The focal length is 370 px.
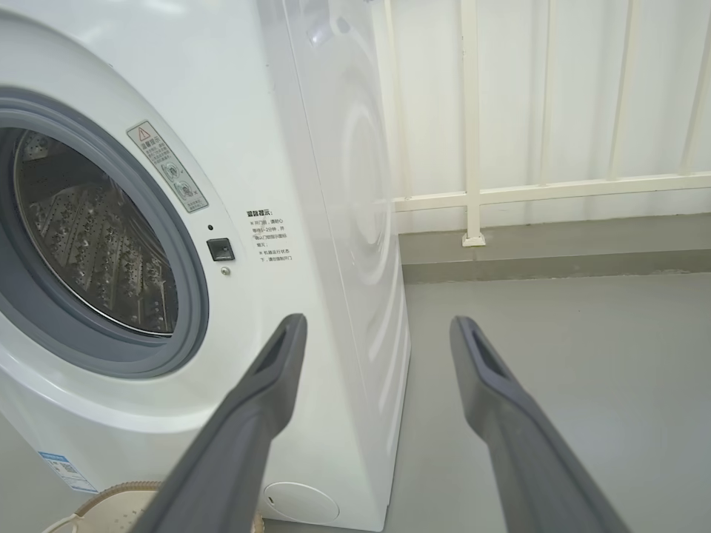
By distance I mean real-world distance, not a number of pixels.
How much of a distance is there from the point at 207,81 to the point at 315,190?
0.105m

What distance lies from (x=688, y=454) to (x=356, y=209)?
0.600 m

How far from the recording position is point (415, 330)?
0.890 meters

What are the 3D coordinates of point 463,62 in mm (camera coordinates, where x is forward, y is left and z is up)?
(885, -266, 502)

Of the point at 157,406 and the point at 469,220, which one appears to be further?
the point at 469,220

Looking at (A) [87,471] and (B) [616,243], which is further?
(B) [616,243]

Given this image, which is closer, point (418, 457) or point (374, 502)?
point (374, 502)

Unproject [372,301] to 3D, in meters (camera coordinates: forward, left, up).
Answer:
(0.464, -0.022, -0.046)

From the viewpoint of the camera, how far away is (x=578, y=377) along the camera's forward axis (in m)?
0.670

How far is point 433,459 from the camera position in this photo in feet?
1.893

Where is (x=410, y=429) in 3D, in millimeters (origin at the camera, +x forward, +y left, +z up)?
(635, -97, -287)

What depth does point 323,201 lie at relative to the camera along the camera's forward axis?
308mm

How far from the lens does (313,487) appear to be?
0.439 m

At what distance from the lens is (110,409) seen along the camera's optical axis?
1.557 feet

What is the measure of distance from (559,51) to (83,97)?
999 mm

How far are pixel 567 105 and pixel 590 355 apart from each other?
2.073ft

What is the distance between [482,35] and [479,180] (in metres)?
0.358

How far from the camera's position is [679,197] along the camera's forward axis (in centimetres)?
101.3

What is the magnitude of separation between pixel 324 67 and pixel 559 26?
840 mm

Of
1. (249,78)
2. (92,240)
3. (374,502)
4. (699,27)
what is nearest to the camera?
(249,78)

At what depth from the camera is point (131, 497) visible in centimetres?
47.5

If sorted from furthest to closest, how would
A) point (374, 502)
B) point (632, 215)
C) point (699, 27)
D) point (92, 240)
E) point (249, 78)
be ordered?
point (632, 215) → point (699, 27) → point (92, 240) → point (374, 502) → point (249, 78)

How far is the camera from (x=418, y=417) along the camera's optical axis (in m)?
0.656
